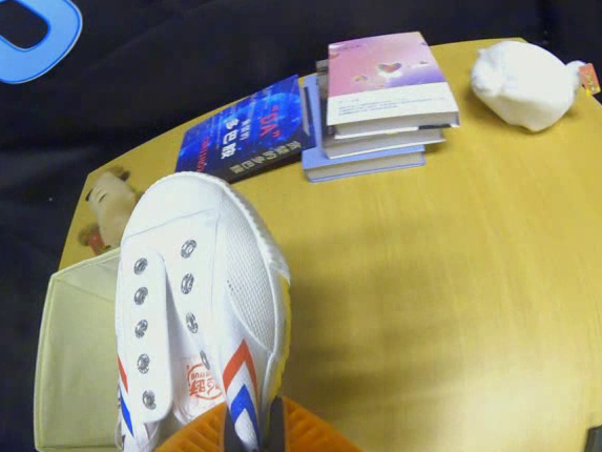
Prompt: Of the cream storage box at [81, 367] and the desk at [500, 316], which lies nearer to the camera?
Response: the desk

Prompt: Find the real distance, not the image one, between the white shoe at [196, 294] and the cream storage box at [81, 367].
Response: roughly 14.7 in

Prompt: From where the camera stands, is the plush toy at [110, 204] or the white shoe at [196, 294] closer?
Response: the white shoe

